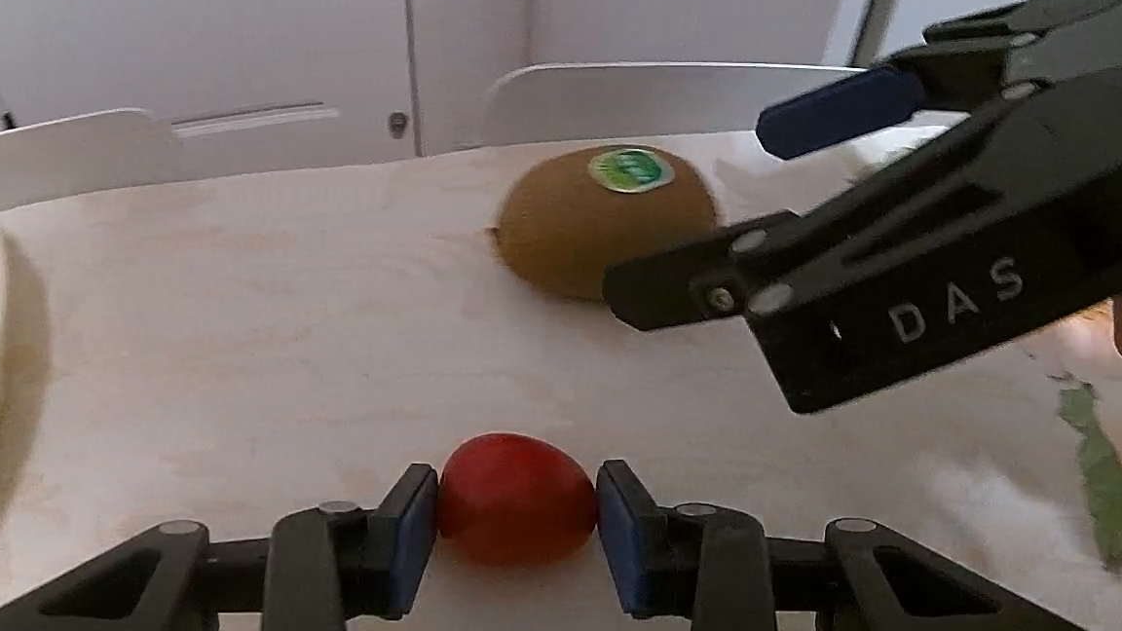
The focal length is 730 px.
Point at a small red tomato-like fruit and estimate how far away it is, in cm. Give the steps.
Location: (516, 500)
Edge pixels: (517, 434), (517, 569)
Size in pixels = 569 - 434 = 135 px
Physical size: about 2.7 cm
Depth = focal length * physical size / size in pixels = 730 * 2.7 / 135 = 14.6 cm
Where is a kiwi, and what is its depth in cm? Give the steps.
Location: (589, 227)
Edge pixels: (510, 271), (684, 159)
Size in pixels = sqrt((684 - 510)^2 + (271 - 159)^2) = 207 px
Physical size: about 5.8 cm
Depth = focal length * physical size / size in pixels = 730 * 5.8 / 207 = 20.5 cm
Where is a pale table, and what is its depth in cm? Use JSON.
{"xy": [258, 324], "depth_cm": 19.8}
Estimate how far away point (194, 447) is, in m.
0.173
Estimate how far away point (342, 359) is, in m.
0.192
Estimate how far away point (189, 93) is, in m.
1.107
